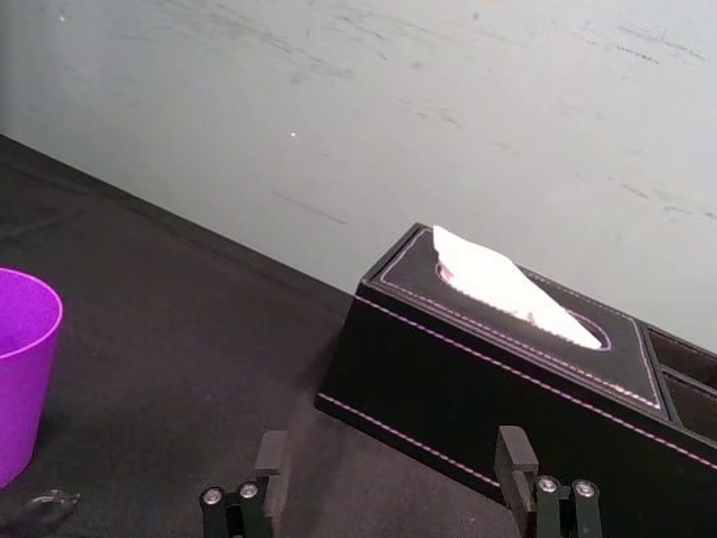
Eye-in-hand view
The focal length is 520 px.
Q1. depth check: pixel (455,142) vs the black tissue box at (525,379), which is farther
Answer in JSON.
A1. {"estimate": "pixel (455,142)"}

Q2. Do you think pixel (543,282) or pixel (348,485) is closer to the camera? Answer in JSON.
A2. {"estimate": "pixel (348,485)"}

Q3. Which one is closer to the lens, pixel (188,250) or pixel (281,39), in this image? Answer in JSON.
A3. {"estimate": "pixel (188,250)"}

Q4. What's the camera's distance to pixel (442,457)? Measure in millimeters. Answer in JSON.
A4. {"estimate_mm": 303}

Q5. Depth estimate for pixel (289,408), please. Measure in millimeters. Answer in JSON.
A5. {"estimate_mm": 314}

